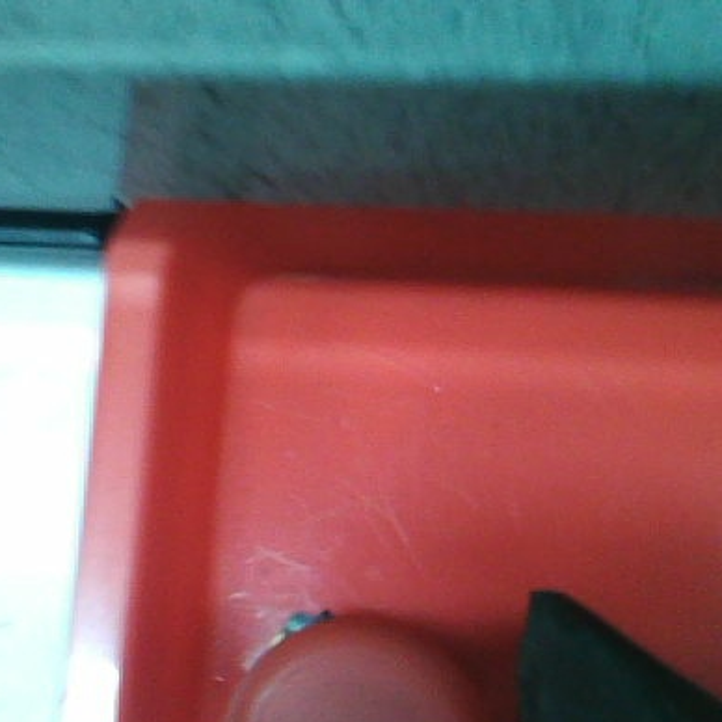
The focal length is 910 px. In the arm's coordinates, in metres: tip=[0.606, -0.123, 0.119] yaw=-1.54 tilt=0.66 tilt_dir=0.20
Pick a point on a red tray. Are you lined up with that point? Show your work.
Red tray: pixel (417, 417)
Going straight down, the gripper lands at: (278, 679)
Gap right in the image ~ 0.027 m
Gap up in the image ~ 0.060 m
Image right, in the arm's axes = (cos(yaw), sin(yaw)) = (cos(-1.54), sin(-1.54)) = (0.031, -1.000)
Image up, in the arm's axes = (-sin(yaw), cos(yaw)) = (1.000, 0.031)
Move = gap right * image right + gap up * image up = 0.027 * (0.031, -1.000) + 0.060 * (1.000, 0.031) = (0.061, -0.025) m
Goal = tip + move = (0.606, -0.123) + (0.061, -0.025) = (0.667, -0.148) m
Distance to move = sqrt(0.061**2 + (-0.025)**2) = 0.066 m
Lined up (within 0.02 m)? 0.066 >= 0.02, so no
